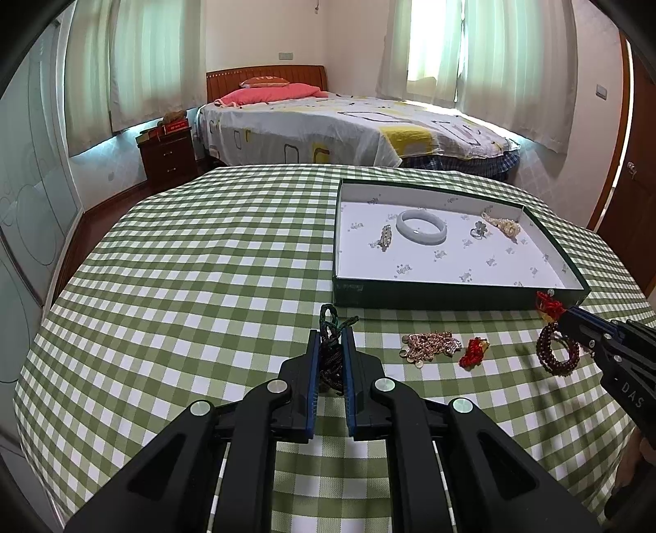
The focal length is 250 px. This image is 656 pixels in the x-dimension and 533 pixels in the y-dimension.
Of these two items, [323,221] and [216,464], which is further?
[323,221]

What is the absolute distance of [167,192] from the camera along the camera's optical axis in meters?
0.436

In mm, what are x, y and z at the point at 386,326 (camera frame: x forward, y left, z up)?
(204, -46, -44)

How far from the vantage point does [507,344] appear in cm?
18.5

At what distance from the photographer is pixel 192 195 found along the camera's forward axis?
39.6cm

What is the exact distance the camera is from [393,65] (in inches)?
60.17

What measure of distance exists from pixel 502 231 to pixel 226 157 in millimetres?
1575

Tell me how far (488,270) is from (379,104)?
1455 mm

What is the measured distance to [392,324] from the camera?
206mm

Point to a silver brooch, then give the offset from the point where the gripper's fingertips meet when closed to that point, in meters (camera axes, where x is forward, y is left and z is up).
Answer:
(386, 237), offset (0.158, -0.064, 0.079)

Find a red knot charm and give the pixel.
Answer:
(474, 351)

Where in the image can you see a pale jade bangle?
(421, 226)

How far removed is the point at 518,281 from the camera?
24.5 cm

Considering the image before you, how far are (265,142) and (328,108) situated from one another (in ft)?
1.013

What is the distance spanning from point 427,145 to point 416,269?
0.577 metres

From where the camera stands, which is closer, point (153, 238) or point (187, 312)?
point (187, 312)

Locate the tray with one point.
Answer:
(451, 295)

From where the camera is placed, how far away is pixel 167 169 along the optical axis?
157.8 centimetres

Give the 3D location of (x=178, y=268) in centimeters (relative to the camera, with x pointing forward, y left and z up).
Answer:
(25.1, 17.6, 0.7)

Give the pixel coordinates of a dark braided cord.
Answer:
[330,361]

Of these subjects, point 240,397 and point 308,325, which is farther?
point 308,325

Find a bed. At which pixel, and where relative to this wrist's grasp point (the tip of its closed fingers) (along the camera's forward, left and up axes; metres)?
(349, 123), offset (0.470, -0.049, 0.449)

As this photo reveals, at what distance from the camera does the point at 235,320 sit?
8.05 inches
